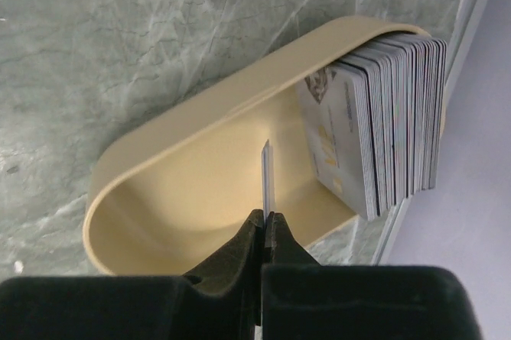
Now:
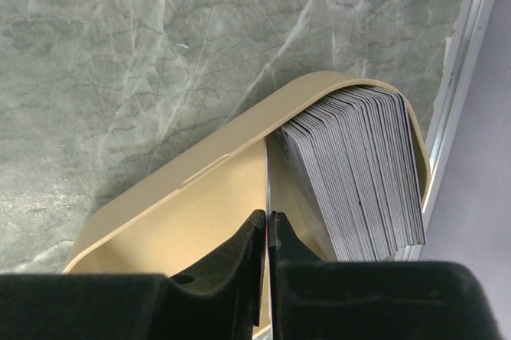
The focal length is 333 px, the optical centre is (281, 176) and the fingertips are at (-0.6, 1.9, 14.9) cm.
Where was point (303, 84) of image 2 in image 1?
[329, 33]
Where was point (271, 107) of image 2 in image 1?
[294, 58]
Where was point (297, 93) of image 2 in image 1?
[324, 44]
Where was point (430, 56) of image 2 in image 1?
[445, 9]
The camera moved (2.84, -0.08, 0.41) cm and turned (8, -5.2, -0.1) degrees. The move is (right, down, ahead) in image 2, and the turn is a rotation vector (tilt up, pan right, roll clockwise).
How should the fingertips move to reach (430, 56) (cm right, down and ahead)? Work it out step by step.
In image 1: (445, 9)
Lens distortion: small
Without the rotation = (445, 9) rotated by (-8, 5.2, 0.1) degrees = (474, 58)
Shift in x = 474 - 430 = 44 px
Pixels from centre = 474 - 281 = 193 px
Depth = (focal length * move right - pixels from centre * move ahead) / shift = (333 * 2.84 - 193 * 0.41) / 44 = (945.72 - 79.13) / 44 = 866.59 / 44 = 19.7 cm
Right of the camera = (x - centre x) * depth / focal length = (430 - 281) * 19.7 / 333 = 8.8 cm
Down from the camera = (y - centre y) * depth / focal length = (56 - 176) * 19.7 / 333 = -7.1 cm
From the fingertips = (right, down, depth) - fingertips = (8.8, -7.1, 19.7) - (-0.6, 1.9, 14.9) = (9.4, -9.0, 4.8) cm
Is that point where the fingertips would close? no
